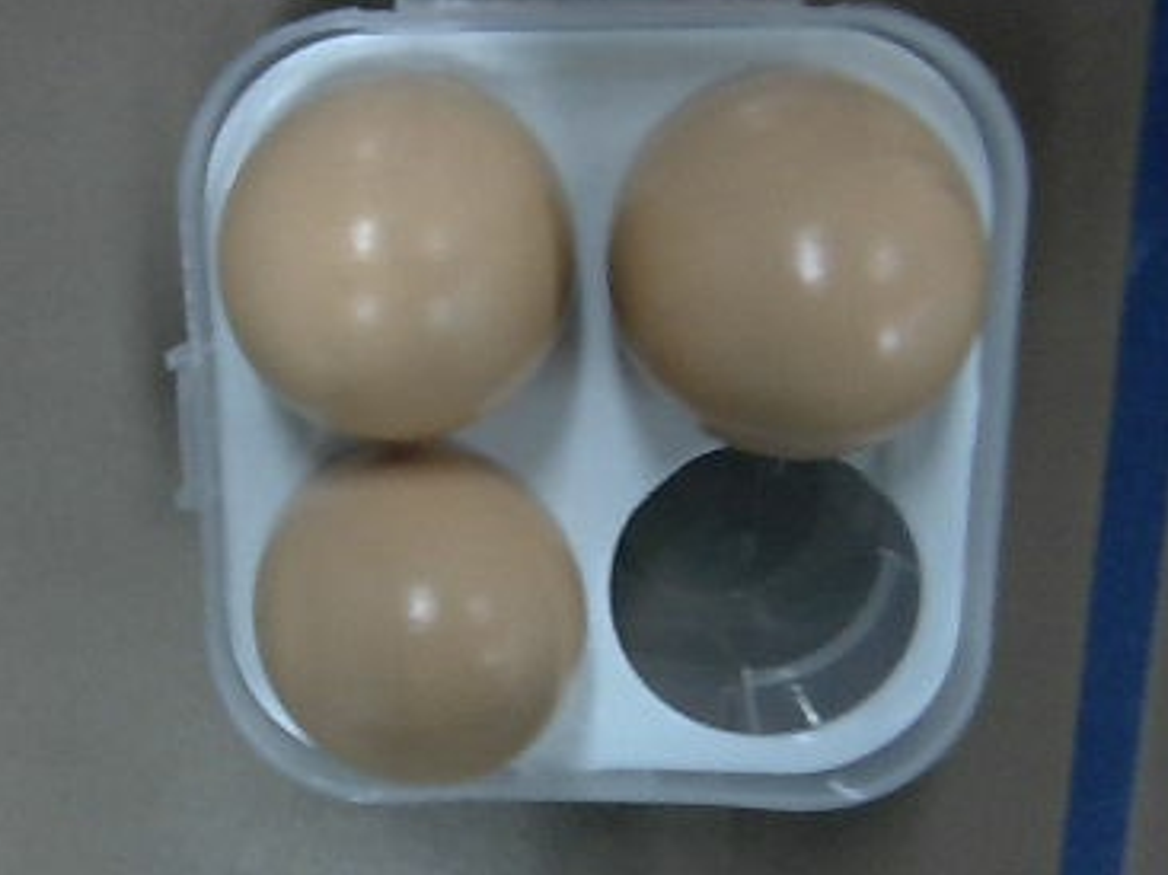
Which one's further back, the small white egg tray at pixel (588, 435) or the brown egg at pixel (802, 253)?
The small white egg tray
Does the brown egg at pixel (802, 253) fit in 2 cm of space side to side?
No
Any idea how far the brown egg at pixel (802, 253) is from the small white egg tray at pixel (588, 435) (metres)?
0.044 m
